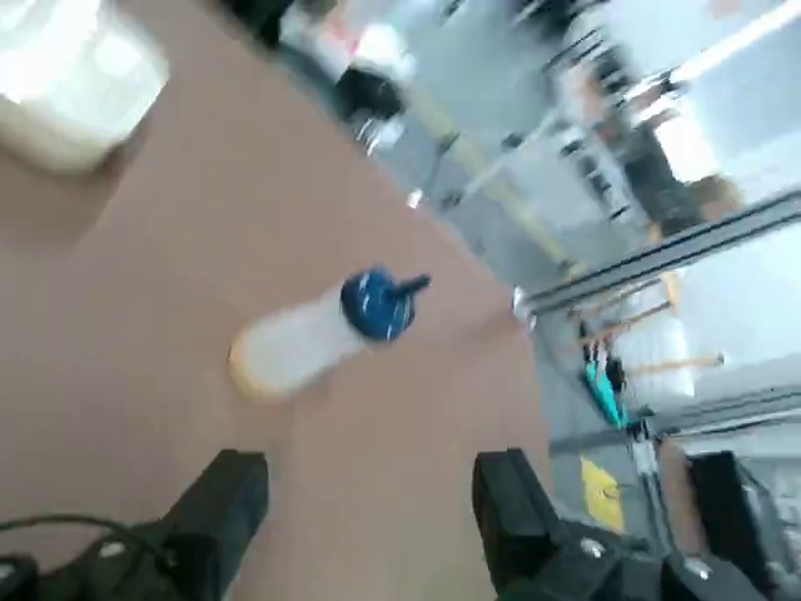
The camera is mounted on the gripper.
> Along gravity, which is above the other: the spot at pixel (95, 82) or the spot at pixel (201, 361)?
spot at pixel (95, 82)
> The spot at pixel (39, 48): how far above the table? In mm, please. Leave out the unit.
63
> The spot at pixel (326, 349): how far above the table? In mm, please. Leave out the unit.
100
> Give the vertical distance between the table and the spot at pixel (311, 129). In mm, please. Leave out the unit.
0
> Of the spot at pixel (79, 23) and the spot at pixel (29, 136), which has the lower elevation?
spot at pixel (29, 136)
